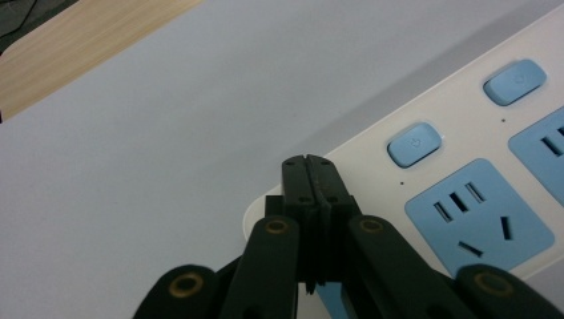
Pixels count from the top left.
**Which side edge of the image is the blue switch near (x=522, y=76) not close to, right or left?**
Left.

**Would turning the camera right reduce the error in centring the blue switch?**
Yes.

